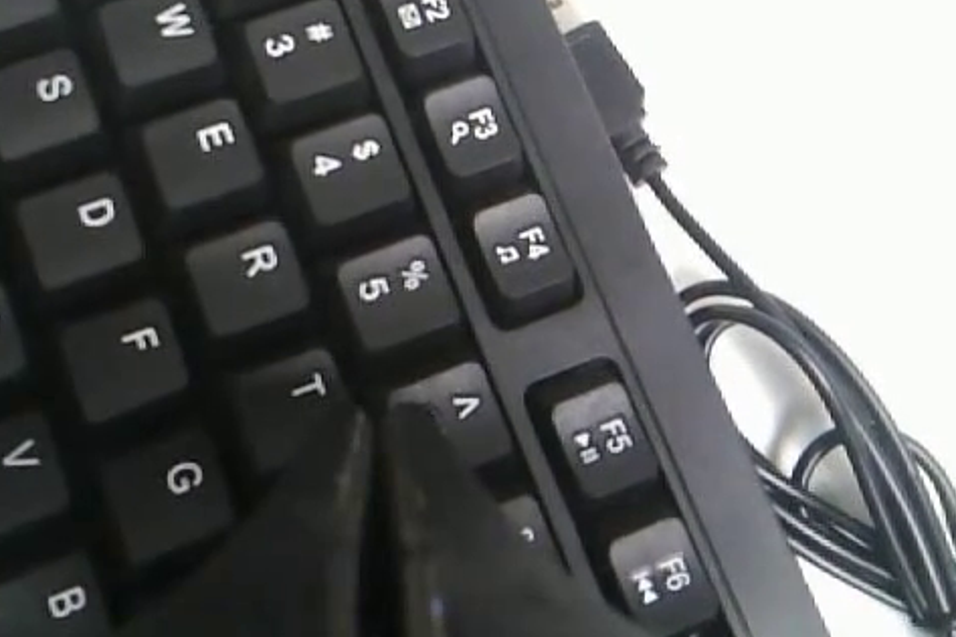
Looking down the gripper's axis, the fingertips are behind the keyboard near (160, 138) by 37 mm.
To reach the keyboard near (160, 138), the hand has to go left.
